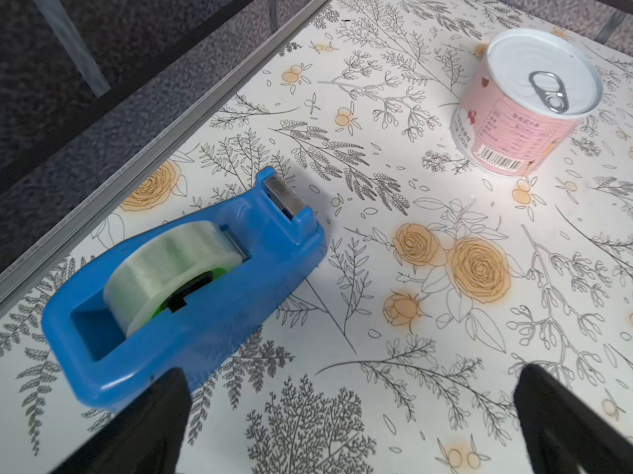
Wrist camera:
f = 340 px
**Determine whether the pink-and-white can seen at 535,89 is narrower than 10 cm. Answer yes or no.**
yes

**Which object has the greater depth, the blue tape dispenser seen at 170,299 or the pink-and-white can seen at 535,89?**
the pink-and-white can

